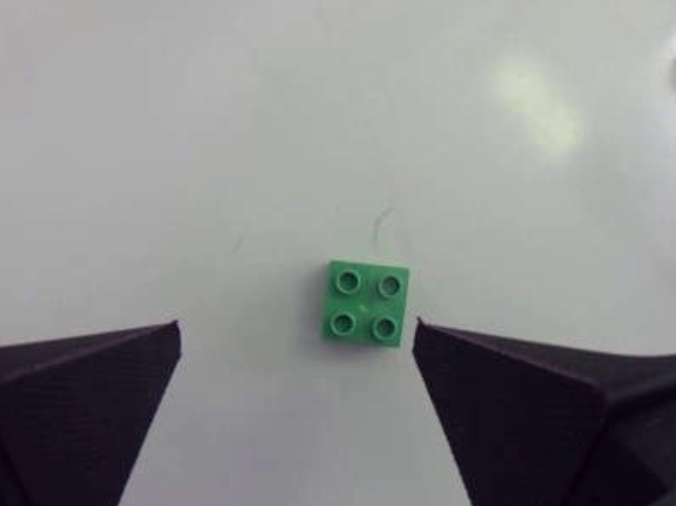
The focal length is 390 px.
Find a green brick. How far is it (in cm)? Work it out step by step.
Location: (368, 287)
Edge pixels: (324, 299), (406, 308)
Size in pixels = √((406 - 324)² + (308 - 299)²) = 82 px
Physical size ≈ 3.1 cm
Distance from the camera = focal length × physical size / size in pixels = 390 × 3.1 / 82 = 14.7 cm
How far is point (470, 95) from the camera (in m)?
0.169
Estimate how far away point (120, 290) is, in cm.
17.7
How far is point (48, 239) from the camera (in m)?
0.186
